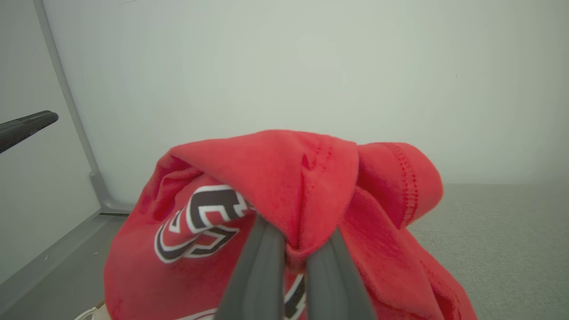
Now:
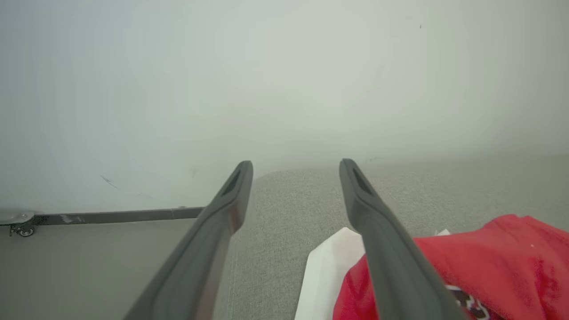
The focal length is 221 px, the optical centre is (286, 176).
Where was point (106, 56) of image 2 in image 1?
[225, 121]
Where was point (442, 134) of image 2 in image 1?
[485, 181]
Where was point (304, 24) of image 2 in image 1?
[359, 100]
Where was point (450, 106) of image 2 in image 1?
[488, 158]
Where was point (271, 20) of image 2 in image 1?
[336, 99]
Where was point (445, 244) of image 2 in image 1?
moved
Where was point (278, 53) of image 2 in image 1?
[339, 119]
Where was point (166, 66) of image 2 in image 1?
[261, 128]
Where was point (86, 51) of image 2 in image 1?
[213, 118]
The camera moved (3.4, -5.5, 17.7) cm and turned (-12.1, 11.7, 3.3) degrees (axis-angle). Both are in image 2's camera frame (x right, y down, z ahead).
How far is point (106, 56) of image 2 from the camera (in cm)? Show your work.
In image 1: (225, 121)
Lens distortion: too large to triangulate
Depth by eye ≈ 49.0 cm
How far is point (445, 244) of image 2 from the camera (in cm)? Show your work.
In image 1: it moved, so can't triangulate
Depth by eye ≈ 14.8 cm
